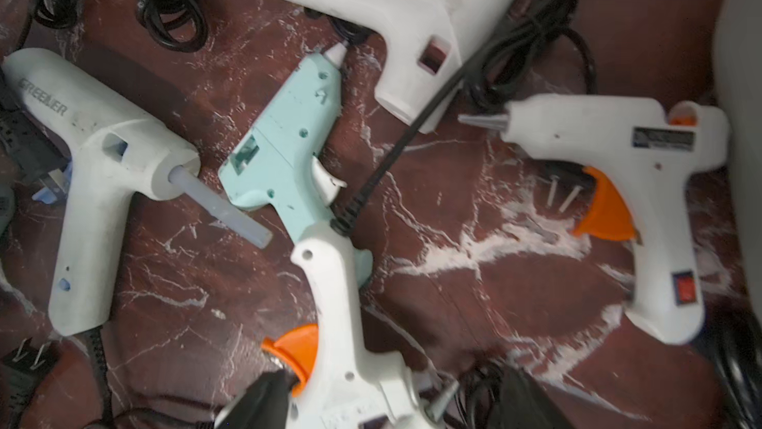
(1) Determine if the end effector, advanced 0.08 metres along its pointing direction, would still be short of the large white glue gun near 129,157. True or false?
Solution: True.
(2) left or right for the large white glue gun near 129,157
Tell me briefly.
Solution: Looks like left.
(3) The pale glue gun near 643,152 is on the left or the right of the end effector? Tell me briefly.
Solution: Should be right.
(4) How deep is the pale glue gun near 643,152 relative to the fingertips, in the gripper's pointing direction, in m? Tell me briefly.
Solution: 0.09 metres or so.
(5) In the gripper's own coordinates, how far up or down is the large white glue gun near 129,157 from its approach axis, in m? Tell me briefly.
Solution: Just 0.01 metres up.
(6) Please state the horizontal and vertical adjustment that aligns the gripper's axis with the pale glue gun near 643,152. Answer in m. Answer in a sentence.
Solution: It's 0.12 metres right and 0.03 metres up in the gripper's frame.
